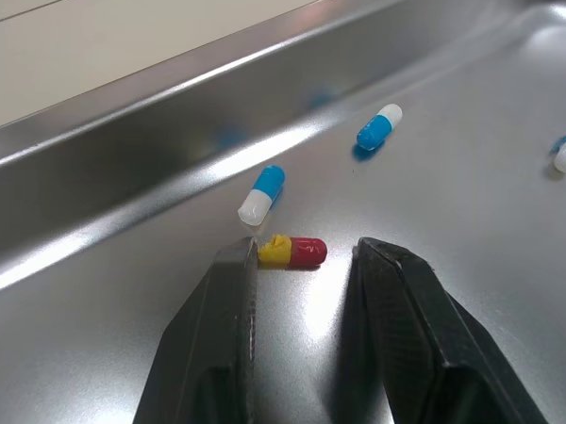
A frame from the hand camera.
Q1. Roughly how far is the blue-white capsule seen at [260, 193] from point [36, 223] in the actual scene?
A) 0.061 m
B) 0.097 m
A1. A)

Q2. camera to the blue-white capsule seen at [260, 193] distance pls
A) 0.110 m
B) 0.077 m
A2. A)

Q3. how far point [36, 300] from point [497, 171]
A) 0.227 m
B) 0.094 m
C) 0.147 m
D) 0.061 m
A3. C)

